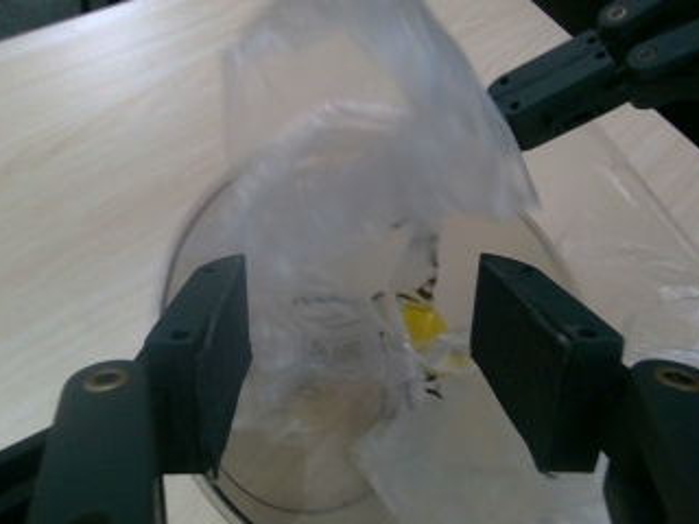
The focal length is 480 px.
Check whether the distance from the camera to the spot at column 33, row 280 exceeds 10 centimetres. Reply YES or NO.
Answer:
YES
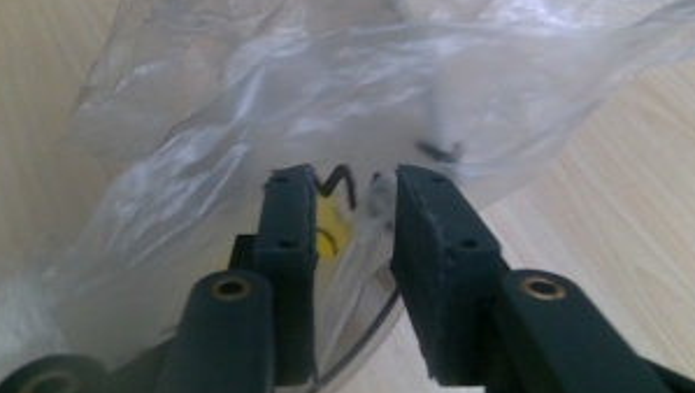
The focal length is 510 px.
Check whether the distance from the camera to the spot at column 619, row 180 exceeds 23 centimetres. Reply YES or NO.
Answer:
YES
